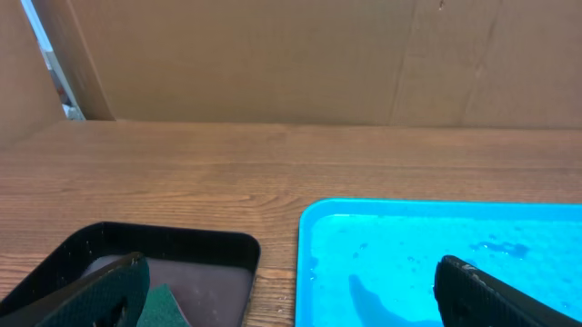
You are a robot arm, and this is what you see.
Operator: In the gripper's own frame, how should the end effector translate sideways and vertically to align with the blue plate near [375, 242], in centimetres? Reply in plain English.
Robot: The alignment correction needed for the blue plate near [375, 242] in gripper coordinates is 9 cm right and 15 cm down.
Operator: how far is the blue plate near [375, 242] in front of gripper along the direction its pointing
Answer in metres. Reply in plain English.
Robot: The fingertips would come level with the blue plate near [375, 242] after a forward move of 0.19 m.
